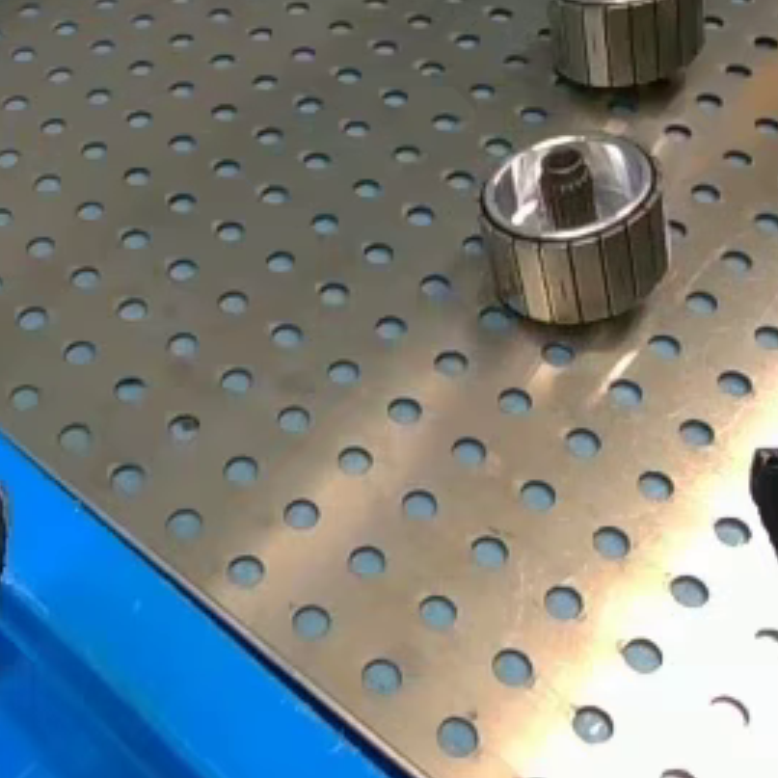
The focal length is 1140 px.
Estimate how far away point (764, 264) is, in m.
0.245
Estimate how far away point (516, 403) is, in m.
0.227
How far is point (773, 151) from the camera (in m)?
0.269
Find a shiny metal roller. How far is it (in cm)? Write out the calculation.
Location: (574, 218)
Endpoints: (563, 136), (586, 323)
Size in pixels = √((586 − 563)² + (323 − 136)²) = 188 px
Actual size ≈ 4.0 cm
Depth = focal length × actual size ÷ size in pixels = 1140 × 4.0 ÷ 188 = 24.3 cm
